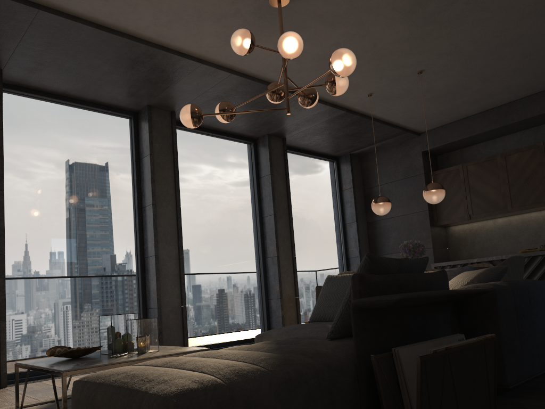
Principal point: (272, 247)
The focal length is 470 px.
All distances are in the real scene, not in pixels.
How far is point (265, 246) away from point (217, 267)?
879mm

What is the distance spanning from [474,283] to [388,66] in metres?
3.24

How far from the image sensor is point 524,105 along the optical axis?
20.9ft

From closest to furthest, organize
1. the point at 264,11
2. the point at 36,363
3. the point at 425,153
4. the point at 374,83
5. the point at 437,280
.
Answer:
the point at 437,280
the point at 36,363
the point at 264,11
the point at 374,83
the point at 425,153

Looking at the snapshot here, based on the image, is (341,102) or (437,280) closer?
(437,280)

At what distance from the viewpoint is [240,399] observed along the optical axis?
1565 mm

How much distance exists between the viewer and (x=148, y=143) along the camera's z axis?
556cm

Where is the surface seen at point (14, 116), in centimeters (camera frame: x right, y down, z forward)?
(-267, -135, 485)

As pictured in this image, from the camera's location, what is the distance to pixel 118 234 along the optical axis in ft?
17.9

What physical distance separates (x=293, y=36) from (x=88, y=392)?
2.71 metres

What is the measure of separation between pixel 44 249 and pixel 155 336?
8.08 feet

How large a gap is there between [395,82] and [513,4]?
5.16 ft

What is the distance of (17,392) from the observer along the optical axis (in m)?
3.08

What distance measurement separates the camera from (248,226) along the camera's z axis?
679cm

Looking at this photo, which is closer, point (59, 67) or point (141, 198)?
point (59, 67)

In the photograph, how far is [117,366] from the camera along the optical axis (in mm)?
2624

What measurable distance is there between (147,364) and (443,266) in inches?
235

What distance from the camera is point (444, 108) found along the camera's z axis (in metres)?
6.58

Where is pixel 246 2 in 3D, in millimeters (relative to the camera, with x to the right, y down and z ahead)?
(-214, -2031, 3895)

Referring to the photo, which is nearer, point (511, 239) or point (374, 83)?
point (374, 83)

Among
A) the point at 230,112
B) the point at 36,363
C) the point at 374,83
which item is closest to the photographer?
the point at 36,363

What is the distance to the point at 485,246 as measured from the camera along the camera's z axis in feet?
23.7

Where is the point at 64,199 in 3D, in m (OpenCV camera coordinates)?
(-2.25, -0.52, 5.08)
